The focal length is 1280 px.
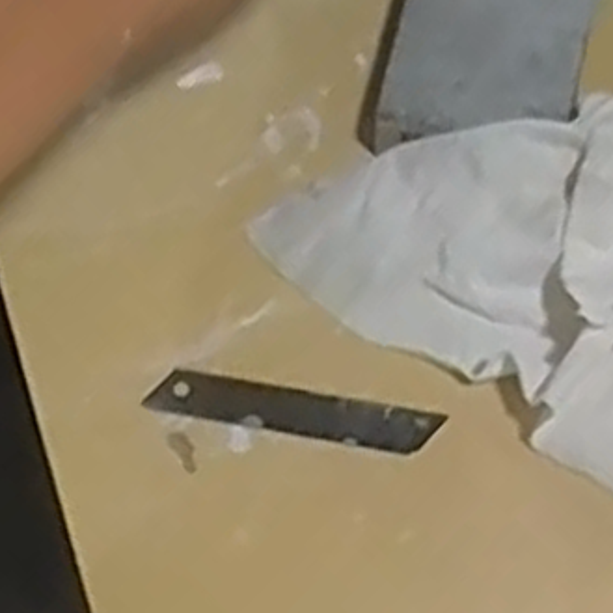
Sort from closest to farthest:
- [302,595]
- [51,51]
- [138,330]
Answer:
[51,51] < [302,595] < [138,330]

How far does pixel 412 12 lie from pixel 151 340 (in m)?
0.156

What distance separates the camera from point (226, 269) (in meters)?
0.467

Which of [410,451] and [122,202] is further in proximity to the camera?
[122,202]

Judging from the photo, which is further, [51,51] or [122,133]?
[122,133]

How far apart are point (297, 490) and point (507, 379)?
8.2 centimetres

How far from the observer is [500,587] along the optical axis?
1.324ft

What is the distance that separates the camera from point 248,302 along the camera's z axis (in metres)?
0.459

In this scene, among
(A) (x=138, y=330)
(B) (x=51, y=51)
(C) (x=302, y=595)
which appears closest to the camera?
(B) (x=51, y=51)

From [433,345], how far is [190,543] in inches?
4.20

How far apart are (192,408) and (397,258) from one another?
3.48 inches

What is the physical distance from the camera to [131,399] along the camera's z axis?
0.445 meters

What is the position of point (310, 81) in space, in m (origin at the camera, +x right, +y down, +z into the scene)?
(0.002, -0.086, 0.505)

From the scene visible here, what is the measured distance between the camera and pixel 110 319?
0.461m

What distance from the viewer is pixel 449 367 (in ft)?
1.440

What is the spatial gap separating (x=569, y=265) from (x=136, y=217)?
16.0 centimetres

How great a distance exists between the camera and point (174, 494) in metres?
0.428

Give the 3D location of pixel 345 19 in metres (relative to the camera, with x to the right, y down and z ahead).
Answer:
(0.016, -0.113, 0.519)

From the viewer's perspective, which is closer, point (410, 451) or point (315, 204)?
point (410, 451)

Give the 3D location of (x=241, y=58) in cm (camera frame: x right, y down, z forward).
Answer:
(-2.5, -9.6, 51.1)

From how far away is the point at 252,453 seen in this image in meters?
0.435

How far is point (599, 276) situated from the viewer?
428 mm

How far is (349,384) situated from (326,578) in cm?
6.9
